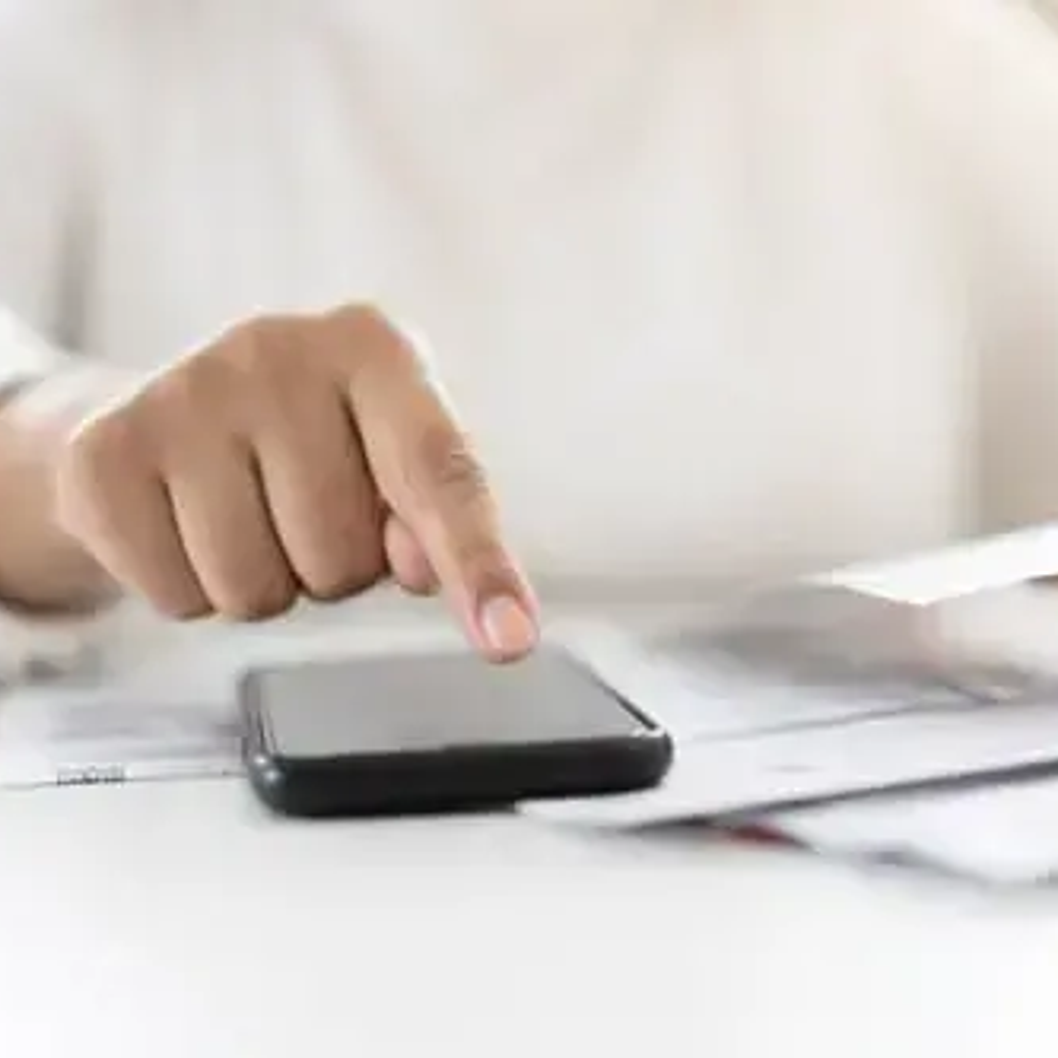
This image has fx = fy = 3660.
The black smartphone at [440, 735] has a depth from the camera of 69.0 centimetres.
